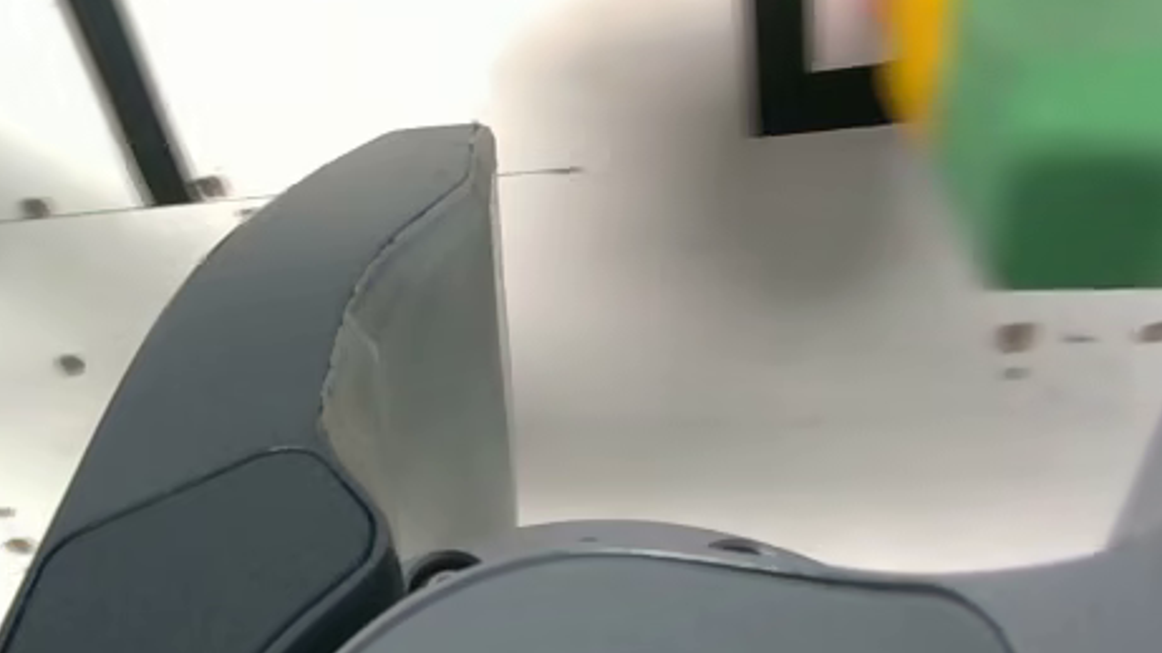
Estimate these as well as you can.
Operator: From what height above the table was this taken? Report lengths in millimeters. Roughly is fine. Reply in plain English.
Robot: It's 255 millimetres up.
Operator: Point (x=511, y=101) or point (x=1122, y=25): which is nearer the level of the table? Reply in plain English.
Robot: It's point (x=511, y=101).
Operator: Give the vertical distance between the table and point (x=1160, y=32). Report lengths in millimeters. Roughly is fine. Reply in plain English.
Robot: Its height is 116 millimetres.
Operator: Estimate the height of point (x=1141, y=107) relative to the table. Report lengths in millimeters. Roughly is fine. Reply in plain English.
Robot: It's 124 millimetres up.
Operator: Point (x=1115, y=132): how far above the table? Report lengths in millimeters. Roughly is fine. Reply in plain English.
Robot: It's 124 millimetres up.
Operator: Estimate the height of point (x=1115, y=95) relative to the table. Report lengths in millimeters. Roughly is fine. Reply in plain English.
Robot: Its height is 123 millimetres.
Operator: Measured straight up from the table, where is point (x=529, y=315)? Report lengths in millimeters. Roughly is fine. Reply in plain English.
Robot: Its height is 0 millimetres.
